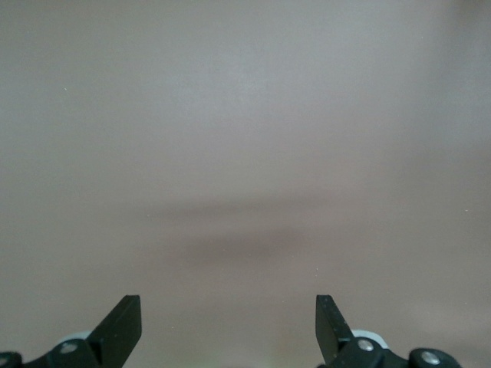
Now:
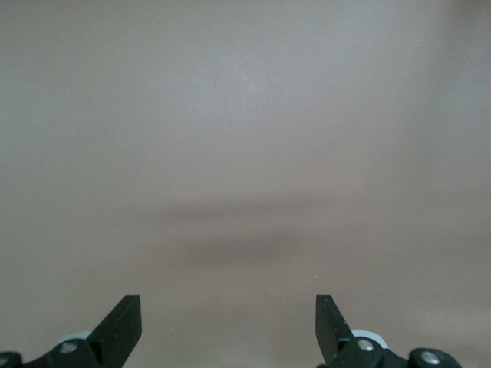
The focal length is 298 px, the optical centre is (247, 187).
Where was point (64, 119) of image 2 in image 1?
[63, 118]
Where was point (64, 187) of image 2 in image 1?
[63, 186]
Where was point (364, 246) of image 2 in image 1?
[364, 245]
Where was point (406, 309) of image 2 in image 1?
[406, 308]
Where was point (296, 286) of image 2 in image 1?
[296, 285]
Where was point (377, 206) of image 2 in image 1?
[377, 205]
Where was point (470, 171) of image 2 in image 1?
[471, 169]
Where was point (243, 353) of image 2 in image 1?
[243, 352]
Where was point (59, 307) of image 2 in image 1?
[58, 306]
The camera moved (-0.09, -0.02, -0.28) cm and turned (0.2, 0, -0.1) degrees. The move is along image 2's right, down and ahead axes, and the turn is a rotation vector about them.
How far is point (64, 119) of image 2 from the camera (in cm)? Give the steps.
Same point in image 1: (63, 118)
Lens distortion: small
Corrected for the turn = (63, 118) rotated by (-0.2, 0, 0.1) degrees = (63, 119)
Disparity in x = 63 - 64 = -1 px, too small to triangulate
Depth by eye ~ 57.1 cm
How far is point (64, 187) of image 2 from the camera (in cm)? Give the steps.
Same point in image 1: (63, 186)
Lens distortion: small
Corrected for the turn = (63, 186) rotated by (-0.2, 0, 0.1) degrees = (63, 187)
Disparity in x = 63 - 64 = -1 px, too small to triangulate
Depth by eye ~ 59.5 cm
